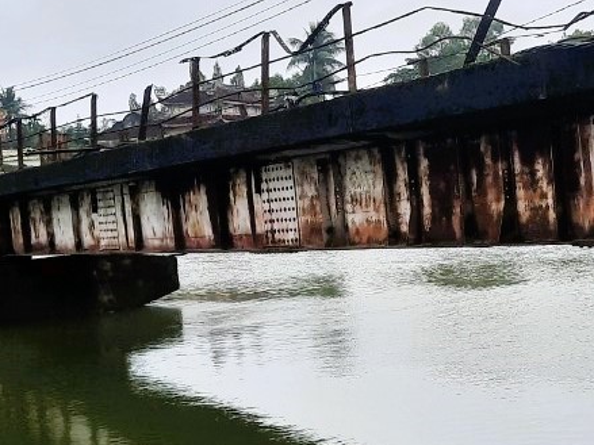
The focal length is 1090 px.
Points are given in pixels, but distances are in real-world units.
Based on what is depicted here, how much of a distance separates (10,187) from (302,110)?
10.2 metres

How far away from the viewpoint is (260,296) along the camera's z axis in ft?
80.1

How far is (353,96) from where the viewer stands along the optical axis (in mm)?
10613

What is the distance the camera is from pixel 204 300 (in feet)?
80.3

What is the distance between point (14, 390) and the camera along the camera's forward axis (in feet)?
53.4

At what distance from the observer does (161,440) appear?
40.3ft

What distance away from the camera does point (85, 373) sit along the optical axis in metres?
17.1

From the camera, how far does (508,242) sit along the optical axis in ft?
32.2

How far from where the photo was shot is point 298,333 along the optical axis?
1860 cm

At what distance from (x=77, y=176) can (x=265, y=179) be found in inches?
202

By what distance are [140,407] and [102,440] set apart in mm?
1647

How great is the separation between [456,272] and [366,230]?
46.6 feet

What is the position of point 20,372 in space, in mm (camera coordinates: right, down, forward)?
(-4294, 2380, 17722)

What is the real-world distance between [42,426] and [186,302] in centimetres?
1085

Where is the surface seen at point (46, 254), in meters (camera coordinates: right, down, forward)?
(-4.49, 0.61, 20.49)

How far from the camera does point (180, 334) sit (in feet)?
65.7

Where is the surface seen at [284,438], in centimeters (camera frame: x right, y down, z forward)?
(-12, 231, 1164)
